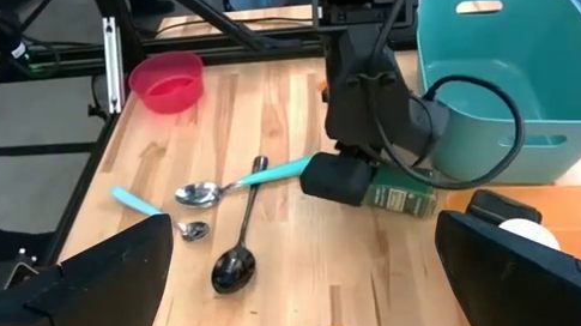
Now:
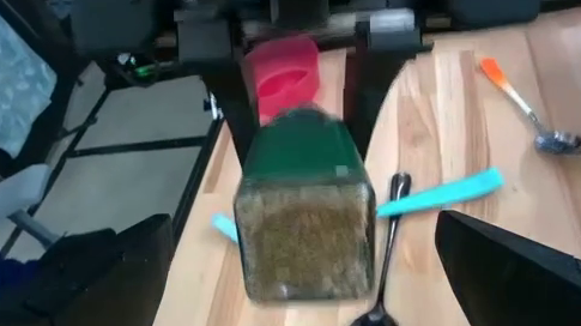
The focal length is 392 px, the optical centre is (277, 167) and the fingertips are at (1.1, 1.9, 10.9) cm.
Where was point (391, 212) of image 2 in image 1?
[252, 181]
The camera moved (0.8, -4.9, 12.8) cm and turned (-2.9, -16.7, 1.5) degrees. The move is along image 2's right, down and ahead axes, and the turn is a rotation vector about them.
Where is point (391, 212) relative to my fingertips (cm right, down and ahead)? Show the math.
Match in image 1: (252, 181)
Lens distortion: small
With the camera's turn undone = (252, 181) rotated by (2.9, 16.7, -1.5) degrees = (368, 160)
Disparity in y = 160 - 212 = -52 px
Pixels from centre = 160 - 167 = -7 px
Depth = (focal length * move down - pixels from centre * move ahead) / disparity = (392 * (-4.9) - (-7) * 12.8) / (-52) = (-1920.8 - (-89.6)) / (-52) = -1831.2 / (-52) = 35.2 cm
Right of the camera = (x - centre x) * depth / focal length = (391 - 277) * 35.2 / 392 = 10.2 cm
Down from the camera = (y - centre y) * depth / focal length = (212 - 167) * 35.2 / 392 = 4.0 cm
From the fingertips = (right, down, depth) - fingertips = (10.2, 4.0, 35.2) - (1.1, 1.9, 10.9) = (9.1, 2.1, 24.3) cm
Would closing now pinch that exact spot? no
